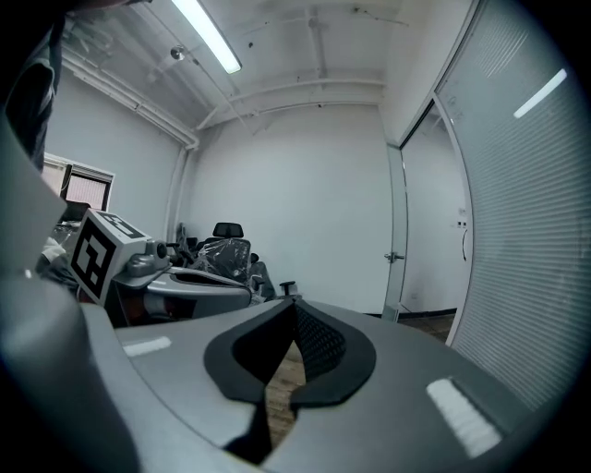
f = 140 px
**Question:** So how far away from us is the spot at [226, 124] in this picture, in m? Use a full sentence.
**Answer:** The camera depth at the spot at [226, 124] is 2.08 m.

**Question:** Can you tell how far the spot at [288, 145] is from the camera, in m? Use a full sentence.
**Answer:** In this image, the depth of the spot at [288, 145] is roughly 1.81 m.

**Question:** Check whether the distance from the camera to the spot at [223, 123] exceeds 5 m. (yes/no)
**Answer:** No

**Question:** In this picture, how far from the camera is the spot at [384, 230], in m? Use a full sentence.
**Answer:** The camera sees the spot at [384, 230] at a depth of 1.48 m.

**Question:** How far does the camera sit from the spot at [353, 284], in m? Use a full sentence.
**Answer:** The camera sees the spot at [353, 284] at a depth of 1.54 m.

**Question:** Measure the spot at [341, 122] to the spot at [225, 137], straight line. [m] Use a full sentence.
**Answer:** The spot at [341, 122] and the spot at [225, 137] are 1.97 m apart.

**Question:** Quick check: how far is the spot at [288, 145] from the spot at [223, 123], in m? Use a full sentence.
**Answer:** A straight line from the spot at [288, 145] to the spot at [223, 123] would be 1.61 m long.

**Question:** Judging by depth only, is the spot at [341, 122] nearer to the viewer than the spot at [225, 137]? (yes/no)
**Answer:** Yes

